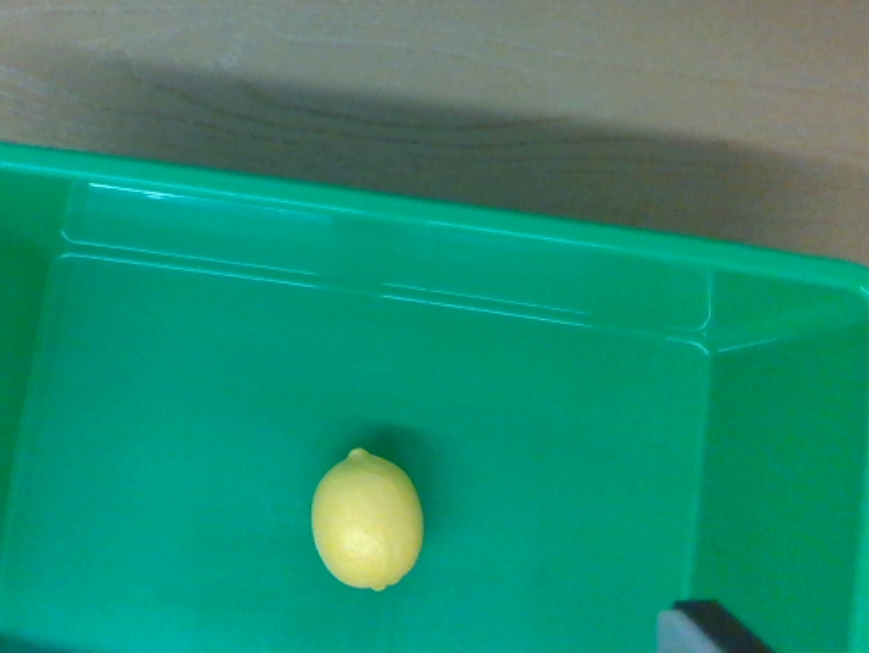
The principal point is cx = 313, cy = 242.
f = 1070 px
Where in 3D space is the yellow lemon, relative to the camera? Use the camera axes x right, y down, z forward and give the answer in m.
Answer:
[0.024, 0.126, 0.496]
